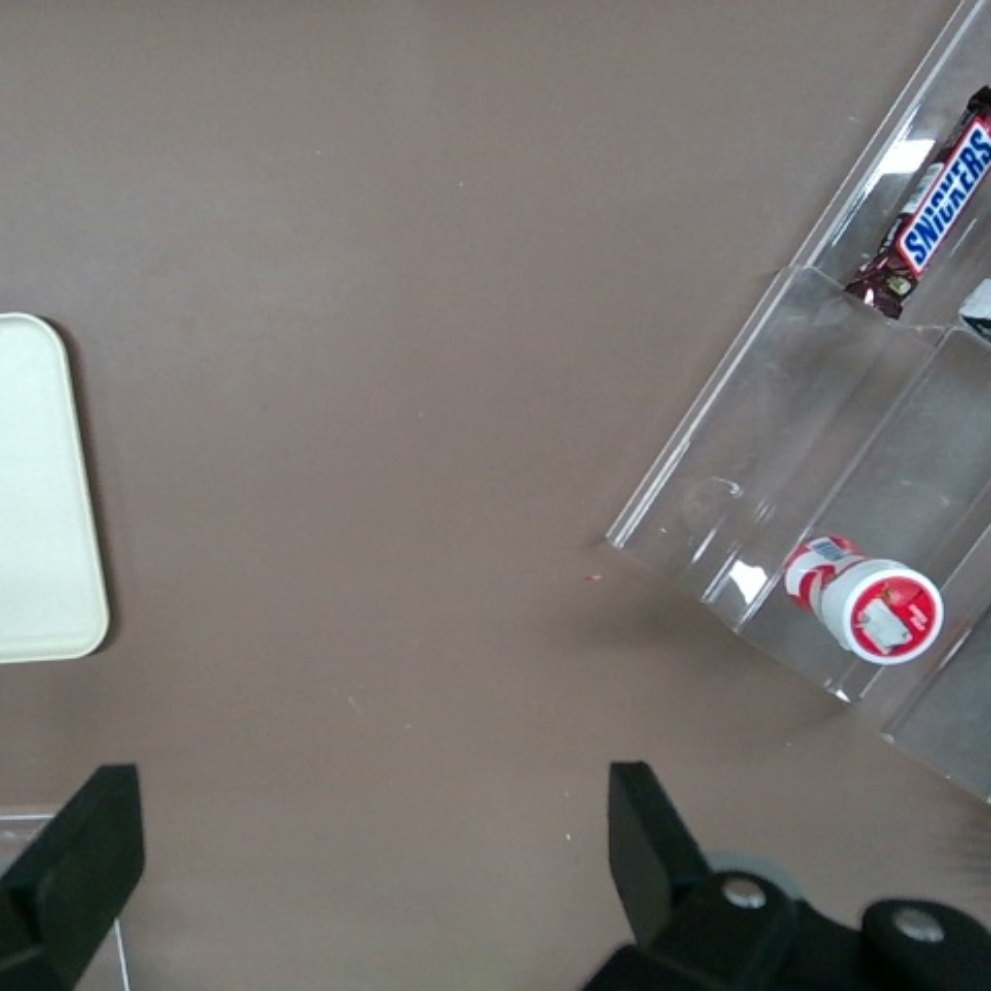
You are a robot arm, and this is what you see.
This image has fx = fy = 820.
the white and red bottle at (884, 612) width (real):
4.5 cm.
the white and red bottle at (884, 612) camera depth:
39.6 cm.
